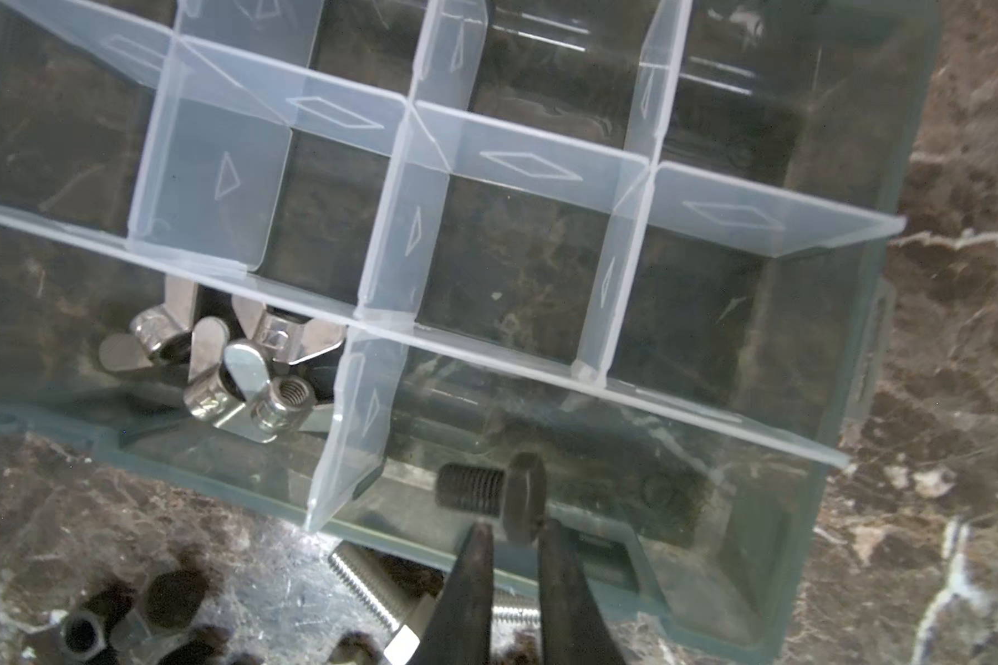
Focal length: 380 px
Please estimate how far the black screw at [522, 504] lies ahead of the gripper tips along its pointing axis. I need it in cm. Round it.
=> 1
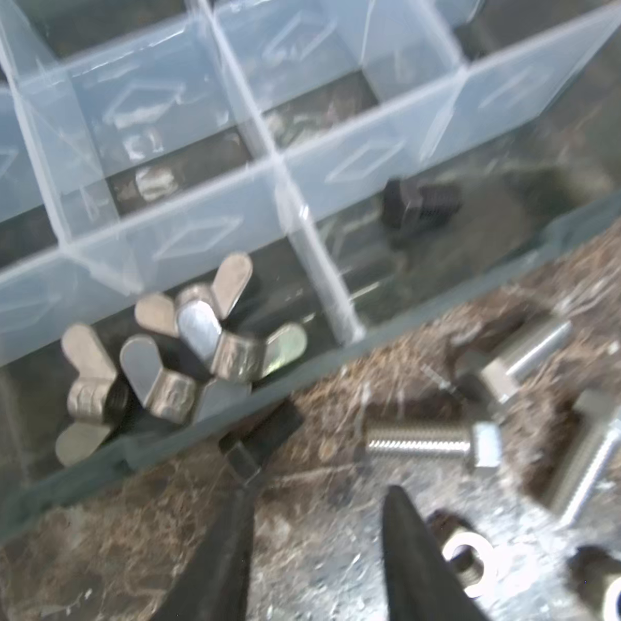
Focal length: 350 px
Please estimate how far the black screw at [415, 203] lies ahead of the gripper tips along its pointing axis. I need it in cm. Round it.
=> 9
